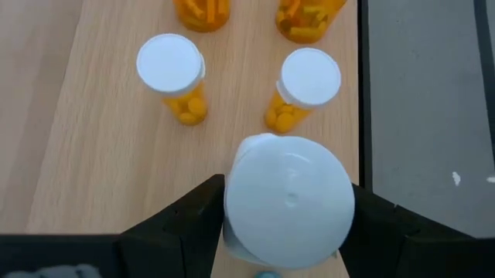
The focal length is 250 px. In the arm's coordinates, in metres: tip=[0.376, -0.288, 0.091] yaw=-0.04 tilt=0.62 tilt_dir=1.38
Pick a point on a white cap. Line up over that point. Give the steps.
White cap: pixel (288, 202)
Going straight down, the gripper lands at: (272, 182)
Error right in the image ≈ -0.003 m
Error up in the image ≈ -0.009 m
Image right, in the arm's axes = (cos(yaw), sin(yaw)) = (cos(-0.04), sin(-0.04)) = (0.999, -0.040)
Image up, in the arm's axes = (-sin(yaw), cos(yaw)) = (0.040, 0.999)
Move = error right · image right + error up · image up = -0.003 · (0.999, -0.040) + (-0.009) · (0.040, 0.999) = (-0.003, -0.009) m
New position = tip + move = (0.376, -0.288) + (-0.003, -0.009) = (0.373, -0.297) m
Distance to move = √((-0.003)² + (-0.009)²) = 0.009 m
Already lined up (within 0.02 m)? 0.009 < 0.02, so yes
